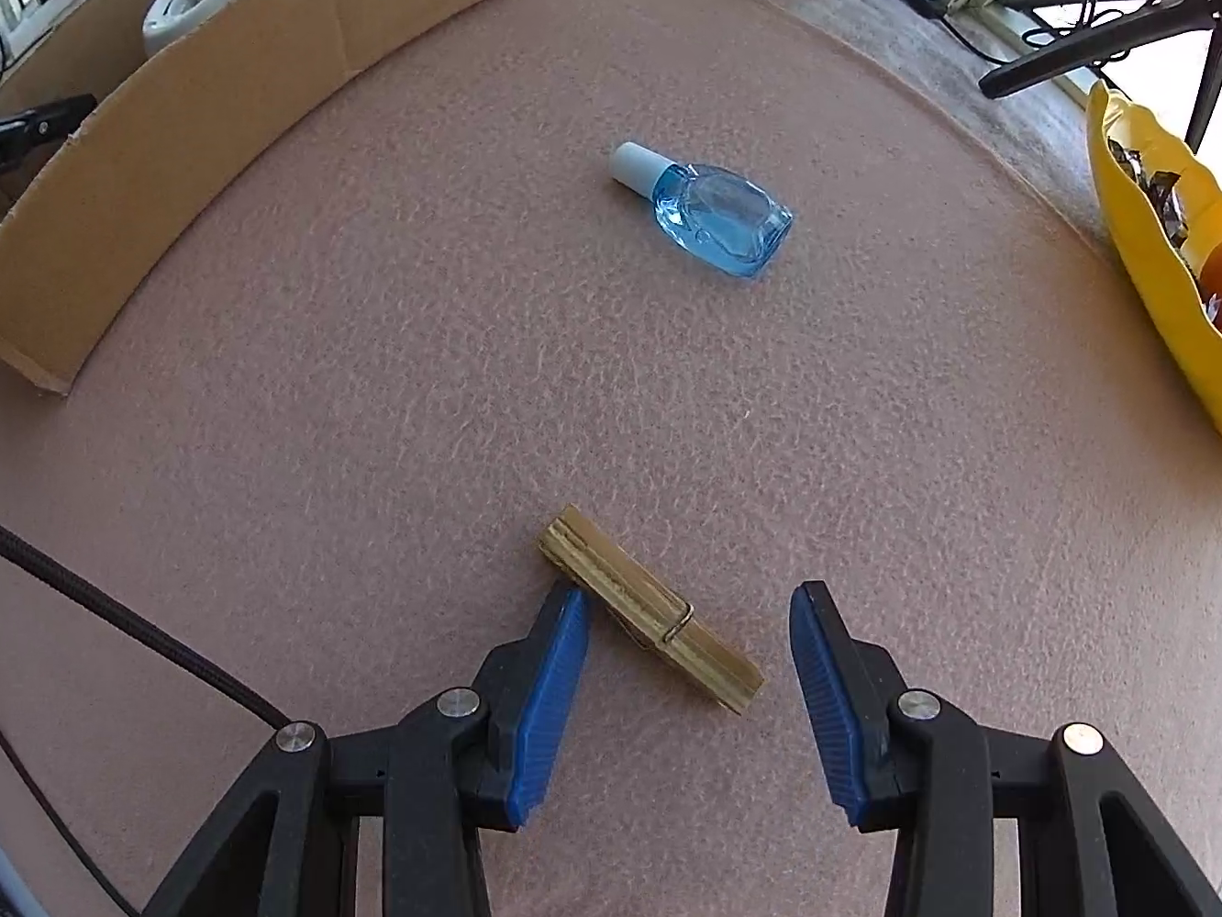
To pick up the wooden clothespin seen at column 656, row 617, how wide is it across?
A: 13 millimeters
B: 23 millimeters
A
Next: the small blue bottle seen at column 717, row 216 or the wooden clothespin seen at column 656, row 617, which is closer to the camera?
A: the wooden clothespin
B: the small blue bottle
A
